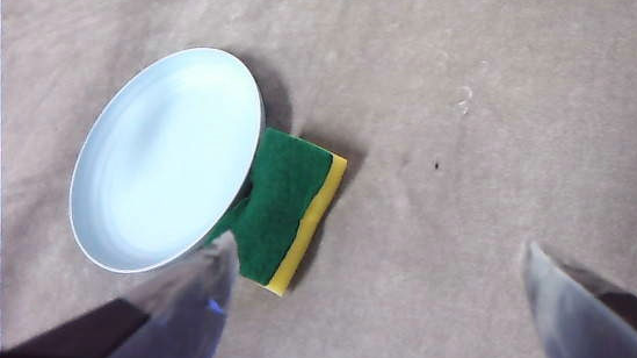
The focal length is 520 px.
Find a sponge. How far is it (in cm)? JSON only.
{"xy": [295, 177], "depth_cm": 35.5}
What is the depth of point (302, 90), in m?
0.429
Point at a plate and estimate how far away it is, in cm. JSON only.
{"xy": [168, 150], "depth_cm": 46.0}
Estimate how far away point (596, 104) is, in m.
0.322
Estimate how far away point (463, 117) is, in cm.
35.7
